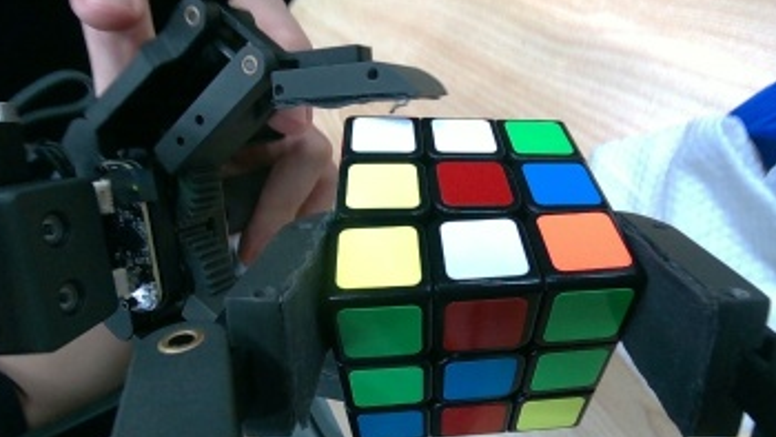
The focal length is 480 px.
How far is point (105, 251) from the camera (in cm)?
13.6
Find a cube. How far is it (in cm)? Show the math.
Position in the image: (480, 293)
Edges: (327, 278), (639, 285)
Apparent size = sqrt((639 - 327)^2 + (285 - 278)^2) = 312 px
Physical size: about 5.4 cm
Distance from the camera = focal length * physical size / apparent size = 480 * 5.4 / 312 = 8.3 cm
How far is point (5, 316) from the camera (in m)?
0.113
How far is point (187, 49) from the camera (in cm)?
13.8
